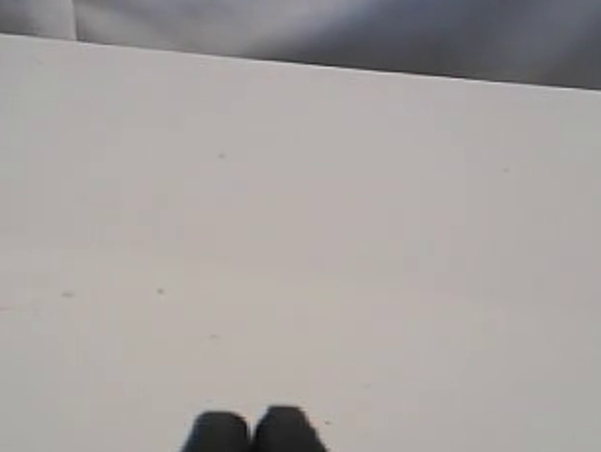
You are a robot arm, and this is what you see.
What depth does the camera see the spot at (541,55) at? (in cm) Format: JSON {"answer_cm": 87.8}
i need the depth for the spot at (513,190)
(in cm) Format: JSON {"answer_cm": 54.1}
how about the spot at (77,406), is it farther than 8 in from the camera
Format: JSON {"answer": true}
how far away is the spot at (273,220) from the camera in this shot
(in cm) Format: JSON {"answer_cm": 49.5}
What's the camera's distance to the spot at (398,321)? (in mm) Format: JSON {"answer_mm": 433}
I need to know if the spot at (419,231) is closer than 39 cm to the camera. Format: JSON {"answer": false}
